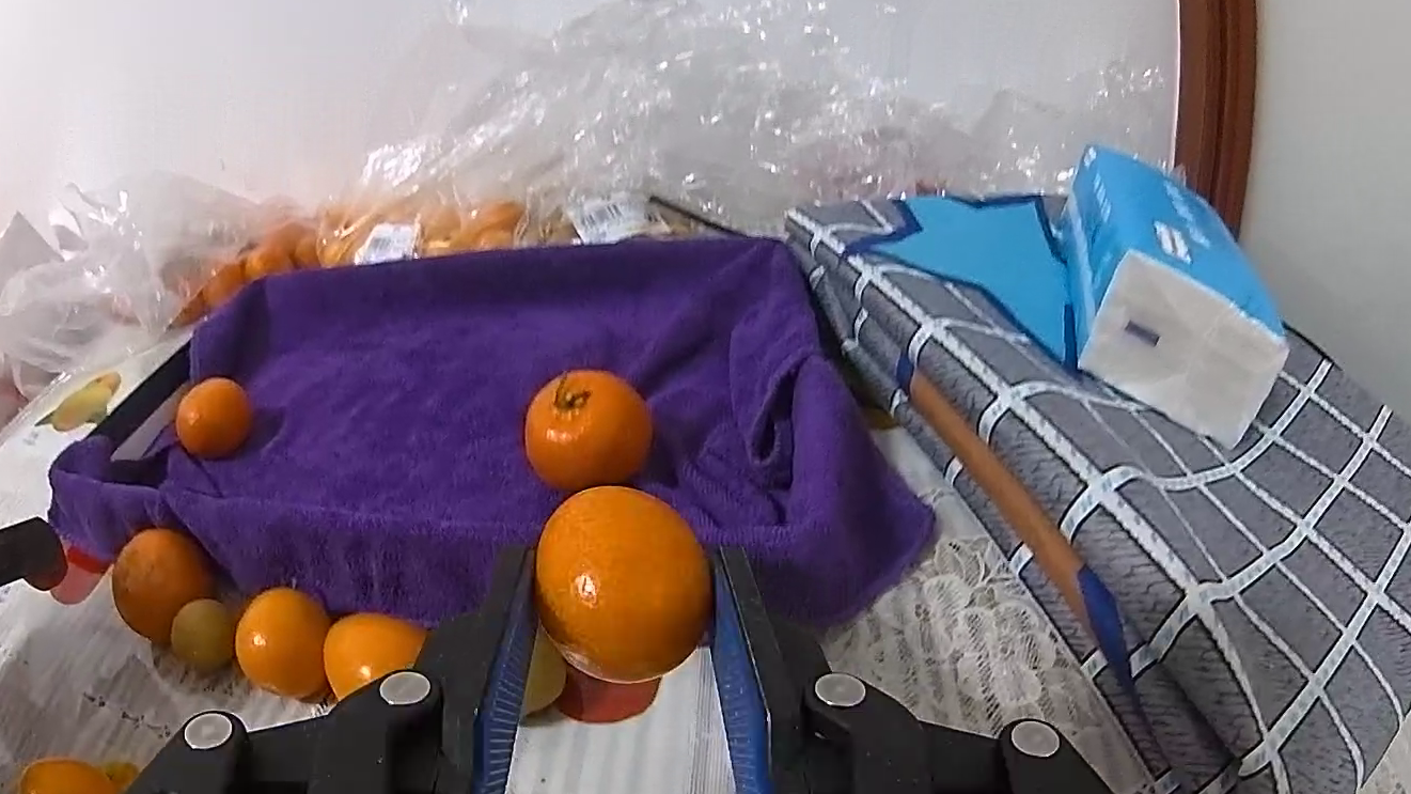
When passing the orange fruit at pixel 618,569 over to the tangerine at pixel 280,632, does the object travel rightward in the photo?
no
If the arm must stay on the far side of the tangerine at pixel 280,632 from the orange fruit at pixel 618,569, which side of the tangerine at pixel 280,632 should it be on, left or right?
left
